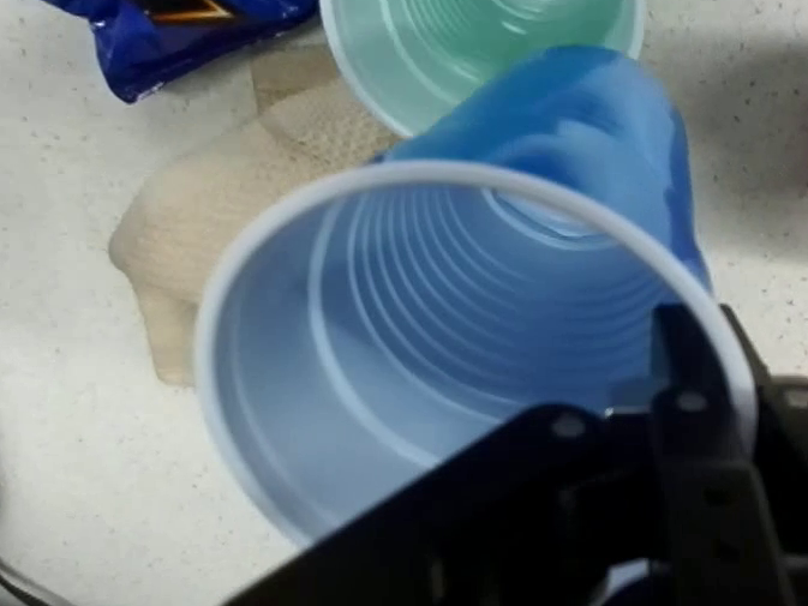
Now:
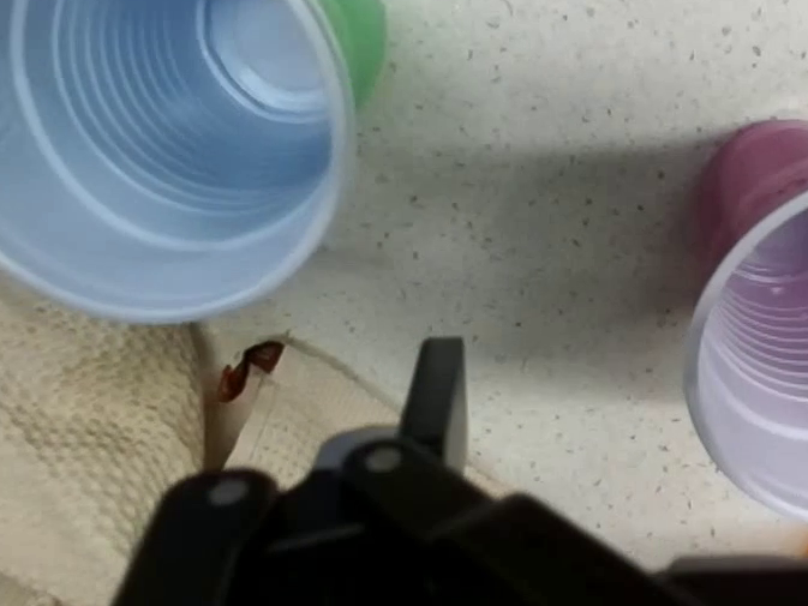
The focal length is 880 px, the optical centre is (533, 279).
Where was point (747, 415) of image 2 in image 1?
out of view
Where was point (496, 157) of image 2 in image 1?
[677, 40]
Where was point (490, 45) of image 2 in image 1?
out of view
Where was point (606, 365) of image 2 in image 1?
[749, 227]
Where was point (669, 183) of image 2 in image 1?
out of view
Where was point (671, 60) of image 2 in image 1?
out of view
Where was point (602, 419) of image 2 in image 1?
[739, 273]
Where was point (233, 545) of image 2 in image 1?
on the gripper
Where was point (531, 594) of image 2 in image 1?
on the gripper
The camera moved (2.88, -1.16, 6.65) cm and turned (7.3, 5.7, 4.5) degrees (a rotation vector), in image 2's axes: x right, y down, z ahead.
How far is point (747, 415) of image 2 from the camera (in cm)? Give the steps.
Match in image 1: out of view, so can't triangulate
Depth by eye ≈ 23.9 cm
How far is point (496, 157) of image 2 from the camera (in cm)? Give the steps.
Match in image 1: (677, 40)
Lens distortion: small
Without the rotation = (677, 40) rotated by (-7.3, -5.7, -4.5) degrees = (572, 152)
Disparity in x = 572 − 496 = 76 px
Pixels from centre = 572 − 533 = 39 px
Depth = (focal length × move right − pixels from centre × move ahead) ÷ disparity = (880 × 2.88 − 39 × 6.65) ÷ 76 = (2534.4 − 259.35) ÷ 76 = 2275.05 ÷ 76 = 29.9 cm
